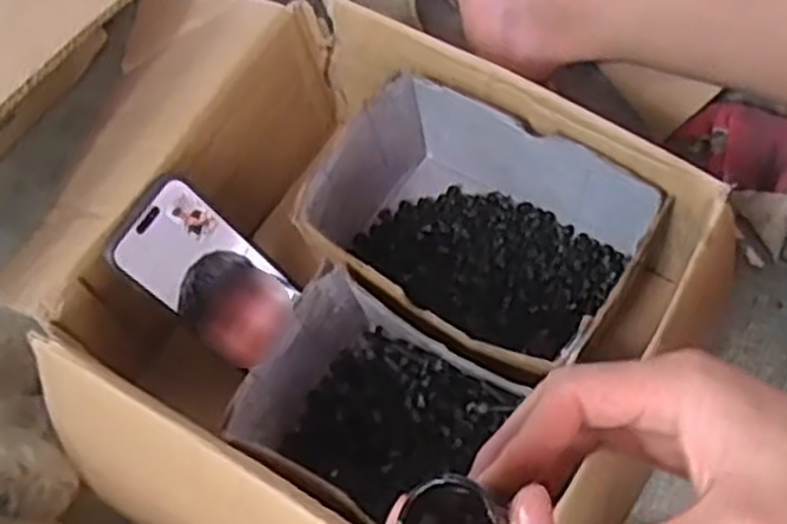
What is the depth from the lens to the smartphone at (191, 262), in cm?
55.6
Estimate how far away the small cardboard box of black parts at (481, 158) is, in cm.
57.8
